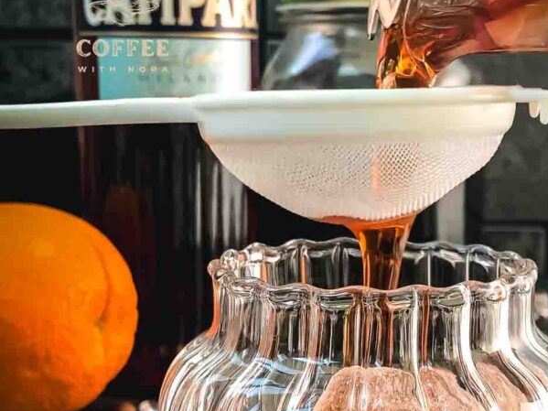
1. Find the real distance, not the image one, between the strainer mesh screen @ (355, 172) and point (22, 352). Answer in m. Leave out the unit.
0.198
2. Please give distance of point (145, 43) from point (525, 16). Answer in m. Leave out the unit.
0.169
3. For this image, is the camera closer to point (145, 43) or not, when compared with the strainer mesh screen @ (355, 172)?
No.
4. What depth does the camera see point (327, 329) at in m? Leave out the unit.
0.394
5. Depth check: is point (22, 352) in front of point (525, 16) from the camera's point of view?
No.
